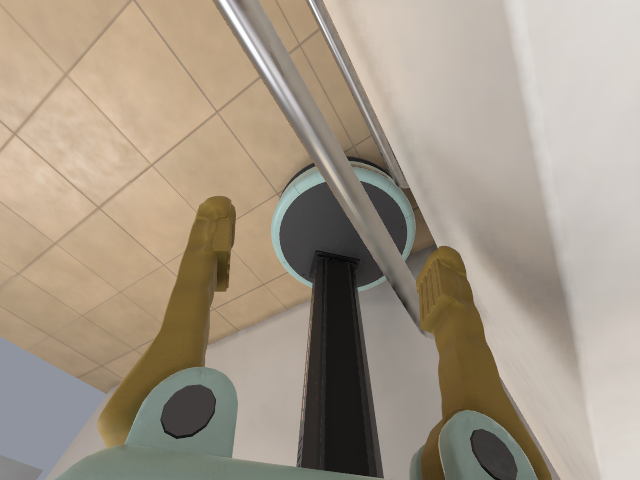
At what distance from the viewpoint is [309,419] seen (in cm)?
39.2

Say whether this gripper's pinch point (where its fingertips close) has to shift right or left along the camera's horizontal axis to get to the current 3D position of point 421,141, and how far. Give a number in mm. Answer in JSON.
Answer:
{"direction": "right", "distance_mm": 51}

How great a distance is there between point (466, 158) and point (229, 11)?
14.3cm

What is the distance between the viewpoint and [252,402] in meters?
0.864

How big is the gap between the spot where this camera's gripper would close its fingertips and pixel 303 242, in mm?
613

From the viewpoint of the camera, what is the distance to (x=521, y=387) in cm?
25.5

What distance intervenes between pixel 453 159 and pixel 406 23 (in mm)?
51

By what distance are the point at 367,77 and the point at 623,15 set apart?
0.642ft

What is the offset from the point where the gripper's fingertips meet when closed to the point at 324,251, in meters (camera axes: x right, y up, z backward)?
(0.007, -0.032, -0.625)

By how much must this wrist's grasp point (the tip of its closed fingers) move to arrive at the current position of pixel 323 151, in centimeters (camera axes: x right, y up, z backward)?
(-0.4, 6.1, -3.3)

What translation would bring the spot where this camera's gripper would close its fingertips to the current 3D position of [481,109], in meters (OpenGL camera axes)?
(0.035, 0.036, 0.071)

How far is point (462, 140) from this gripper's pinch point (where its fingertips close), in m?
0.074

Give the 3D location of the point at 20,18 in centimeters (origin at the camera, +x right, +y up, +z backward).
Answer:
(-77.9, 57.6, -65.9)

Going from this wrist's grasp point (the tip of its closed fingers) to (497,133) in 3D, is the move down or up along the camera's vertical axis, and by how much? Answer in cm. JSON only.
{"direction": "up", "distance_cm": 2.9}

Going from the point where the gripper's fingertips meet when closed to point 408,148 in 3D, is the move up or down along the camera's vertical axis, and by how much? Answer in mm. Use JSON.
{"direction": "up", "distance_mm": 72}

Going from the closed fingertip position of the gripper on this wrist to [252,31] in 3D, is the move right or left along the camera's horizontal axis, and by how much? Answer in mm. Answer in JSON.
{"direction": "left", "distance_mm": 43}

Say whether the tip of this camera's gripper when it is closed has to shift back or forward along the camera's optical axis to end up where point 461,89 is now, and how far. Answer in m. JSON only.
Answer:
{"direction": "back", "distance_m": 0.066}

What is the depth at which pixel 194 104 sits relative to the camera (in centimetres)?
74.9

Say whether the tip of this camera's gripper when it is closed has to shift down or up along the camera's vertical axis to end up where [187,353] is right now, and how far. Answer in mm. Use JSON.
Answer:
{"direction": "down", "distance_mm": 25}

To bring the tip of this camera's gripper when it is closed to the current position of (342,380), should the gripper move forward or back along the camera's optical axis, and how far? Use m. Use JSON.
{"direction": "forward", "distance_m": 0.310}
